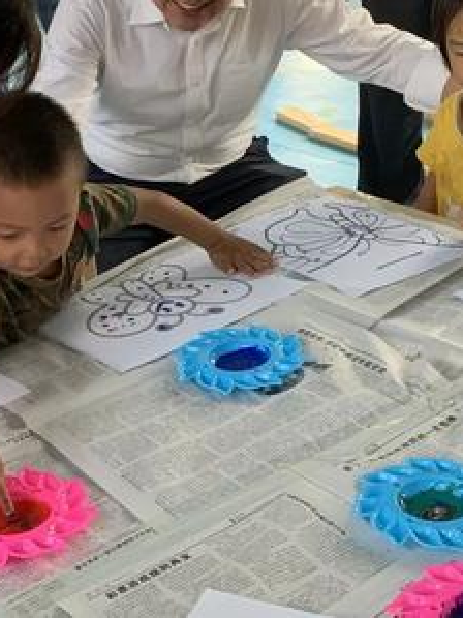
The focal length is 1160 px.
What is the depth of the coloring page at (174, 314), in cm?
133.2
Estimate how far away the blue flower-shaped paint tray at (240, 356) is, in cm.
117.6
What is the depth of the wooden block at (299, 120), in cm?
367.2
